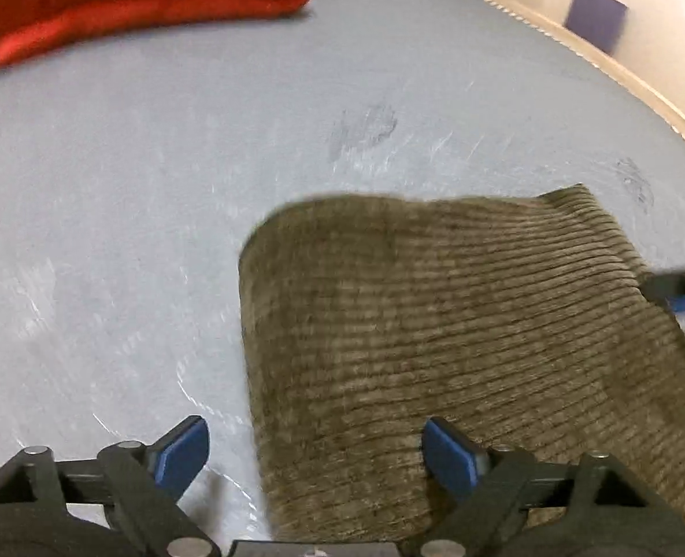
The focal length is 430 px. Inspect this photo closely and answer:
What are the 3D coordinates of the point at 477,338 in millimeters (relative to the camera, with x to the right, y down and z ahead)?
(68, 29, 208)

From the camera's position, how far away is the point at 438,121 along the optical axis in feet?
1.607

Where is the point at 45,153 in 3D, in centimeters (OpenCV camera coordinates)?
(-29.3, -13.5, 34.6)

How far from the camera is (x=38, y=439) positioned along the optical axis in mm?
186

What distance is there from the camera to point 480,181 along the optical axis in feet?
1.374

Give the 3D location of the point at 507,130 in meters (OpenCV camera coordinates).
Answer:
(0.218, -0.199, 0.518)

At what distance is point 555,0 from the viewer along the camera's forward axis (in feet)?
4.003

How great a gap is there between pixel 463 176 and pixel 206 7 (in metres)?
0.511

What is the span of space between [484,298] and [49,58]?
712 millimetres

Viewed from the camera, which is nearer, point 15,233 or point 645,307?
point 645,307

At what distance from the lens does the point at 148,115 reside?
40.5 centimetres

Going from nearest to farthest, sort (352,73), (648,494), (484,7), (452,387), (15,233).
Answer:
(648,494), (452,387), (15,233), (352,73), (484,7)

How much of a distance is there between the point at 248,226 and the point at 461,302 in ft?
0.569

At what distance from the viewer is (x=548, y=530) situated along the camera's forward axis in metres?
0.059

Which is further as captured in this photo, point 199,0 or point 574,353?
point 199,0

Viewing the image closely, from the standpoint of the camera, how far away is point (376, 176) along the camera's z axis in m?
0.389

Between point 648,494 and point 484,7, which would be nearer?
point 648,494

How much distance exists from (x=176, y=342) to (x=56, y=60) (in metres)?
0.573

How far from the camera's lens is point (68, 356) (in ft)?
0.731

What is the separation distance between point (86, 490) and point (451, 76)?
685 mm

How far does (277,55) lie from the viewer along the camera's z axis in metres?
0.551

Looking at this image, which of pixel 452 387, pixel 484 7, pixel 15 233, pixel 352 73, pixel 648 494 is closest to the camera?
pixel 648 494

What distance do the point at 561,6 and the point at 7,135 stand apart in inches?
66.67
